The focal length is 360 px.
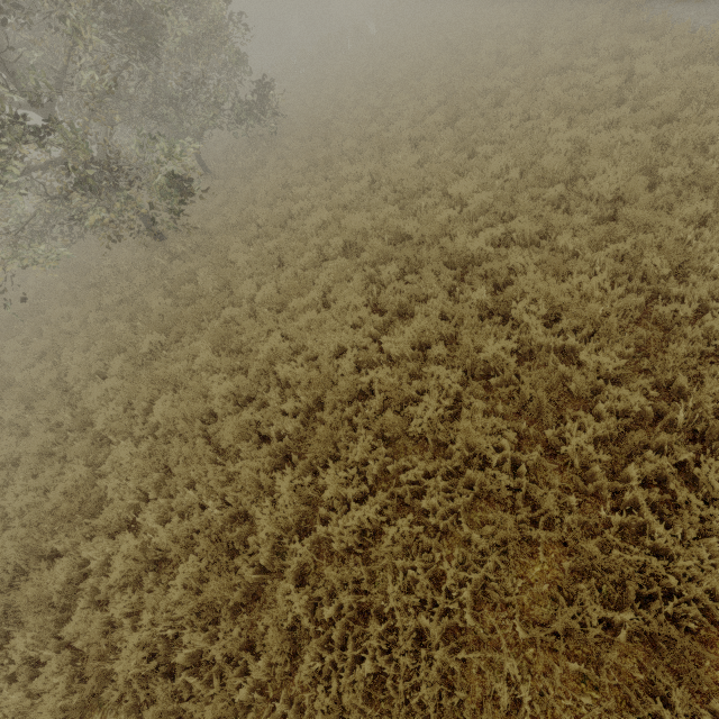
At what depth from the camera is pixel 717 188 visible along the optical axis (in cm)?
637

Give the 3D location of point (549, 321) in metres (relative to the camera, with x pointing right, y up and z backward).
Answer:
(3.32, 0.66, -6.26)

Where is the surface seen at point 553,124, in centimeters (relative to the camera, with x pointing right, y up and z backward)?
(524, 636, -972)

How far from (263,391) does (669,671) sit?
20.8 feet

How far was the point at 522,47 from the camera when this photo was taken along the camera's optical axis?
49.5ft

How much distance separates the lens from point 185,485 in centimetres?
623

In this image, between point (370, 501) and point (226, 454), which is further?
point (226, 454)

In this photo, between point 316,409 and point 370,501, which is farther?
point 316,409

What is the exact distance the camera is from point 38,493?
23.4ft

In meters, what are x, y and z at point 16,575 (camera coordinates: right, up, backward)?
(-5.89, -3.71, -6.17)

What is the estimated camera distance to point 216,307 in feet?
30.7

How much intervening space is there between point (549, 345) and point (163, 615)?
266 inches

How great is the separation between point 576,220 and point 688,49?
851 centimetres

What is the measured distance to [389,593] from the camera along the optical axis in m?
3.98

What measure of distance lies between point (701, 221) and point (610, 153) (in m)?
3.22

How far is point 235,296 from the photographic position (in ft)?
31.9

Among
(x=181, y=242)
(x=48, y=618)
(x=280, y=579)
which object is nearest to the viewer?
(x=280, y=579)

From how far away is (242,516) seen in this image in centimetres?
575

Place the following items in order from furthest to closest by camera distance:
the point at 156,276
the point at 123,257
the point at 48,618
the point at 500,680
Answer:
the point at 123,257 > the point at 156,276 > the point at 48,618 > the point at 500,680

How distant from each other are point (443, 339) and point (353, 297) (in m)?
2.05

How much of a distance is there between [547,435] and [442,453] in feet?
4.60

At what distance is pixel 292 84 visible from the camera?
29.6m

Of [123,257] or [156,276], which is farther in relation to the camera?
[123,257]
